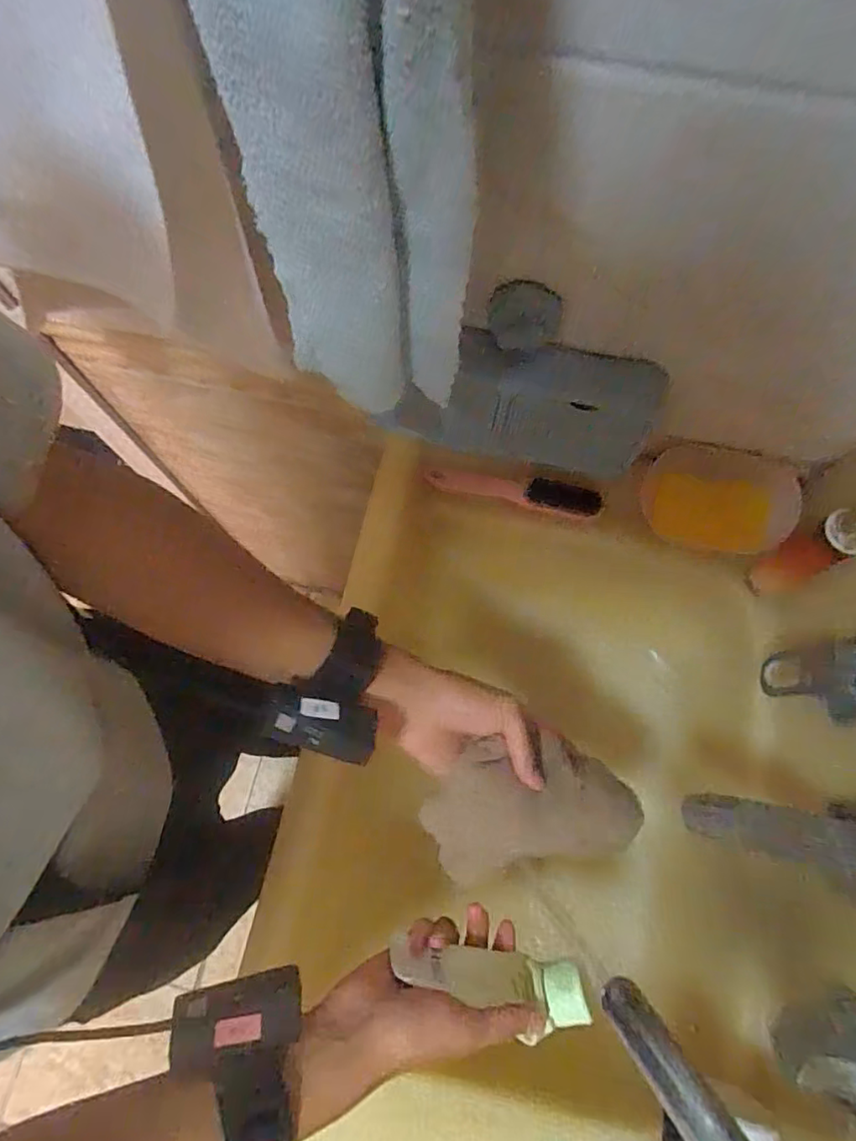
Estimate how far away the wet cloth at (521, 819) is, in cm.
43.7
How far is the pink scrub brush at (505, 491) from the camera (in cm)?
59.4
